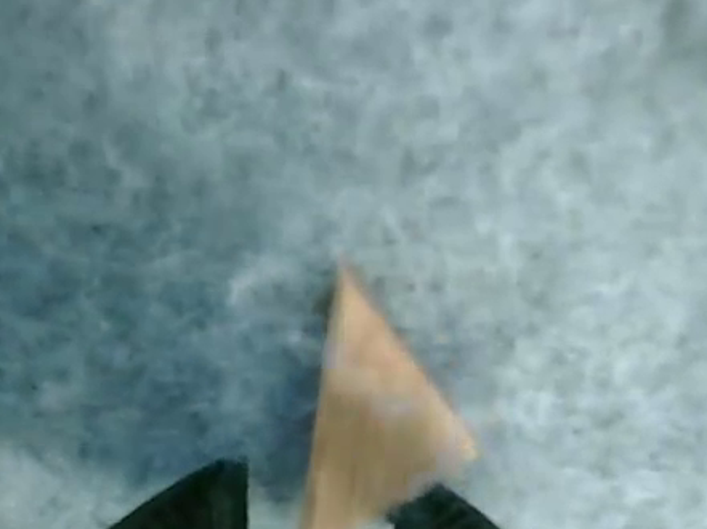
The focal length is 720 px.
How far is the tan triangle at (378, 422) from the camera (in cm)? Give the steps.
True span ≈ 2.5 cm
Endpoints: (316, 414), (472, 436)
Span in the image = √((472 − 316)² + (436 − 414)²) = 158 px
Distance from the camera = focal length × true span ÷ span in the image = 720 × 2.5 ÷ 158 = 11.4 cm
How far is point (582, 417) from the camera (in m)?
0.11
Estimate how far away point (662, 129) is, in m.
0.09
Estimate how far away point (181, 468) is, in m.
0.12
